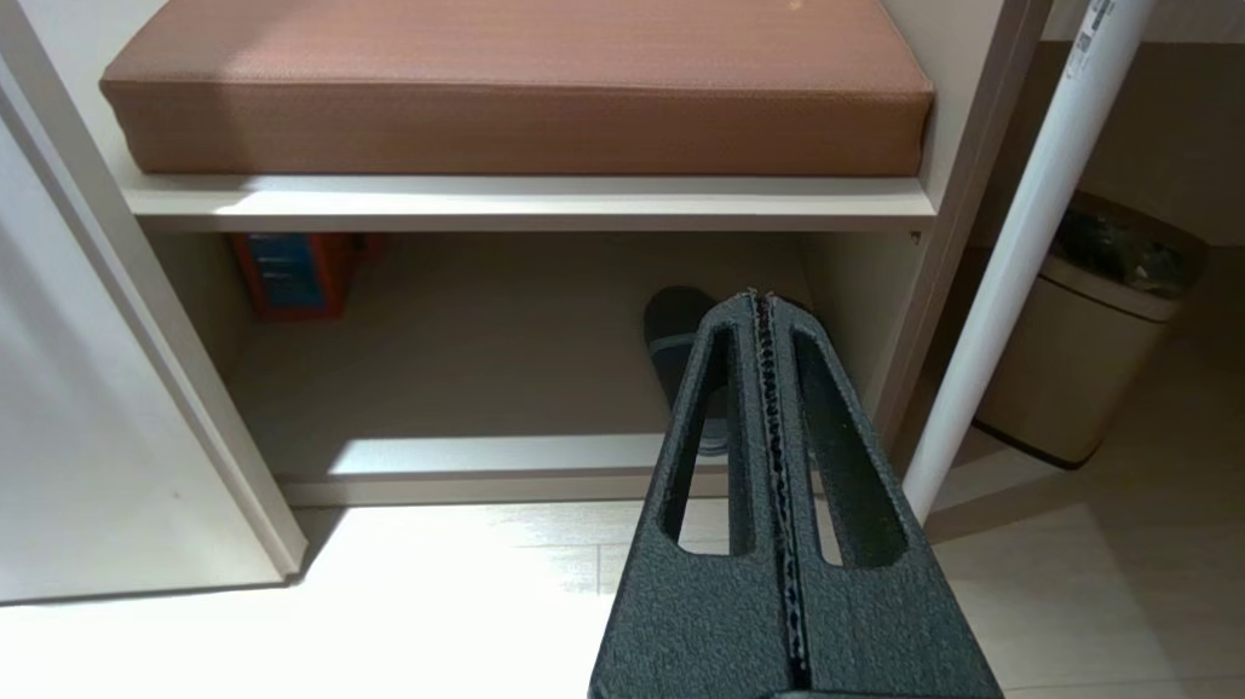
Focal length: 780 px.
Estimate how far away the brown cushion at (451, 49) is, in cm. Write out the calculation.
Physical size ≈ 68.7 cm
Endpoints: (122, 48), (910, 51)
Apparent size = √((910 - 122)² + (51 - 48)²) = 788 px
Distance from the camera = focal length · physical size / apparent size = 780 · 68.7 / 788 = 68.0 cm
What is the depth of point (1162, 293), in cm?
84.5
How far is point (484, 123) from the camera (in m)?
0.667
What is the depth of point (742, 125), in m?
0.686
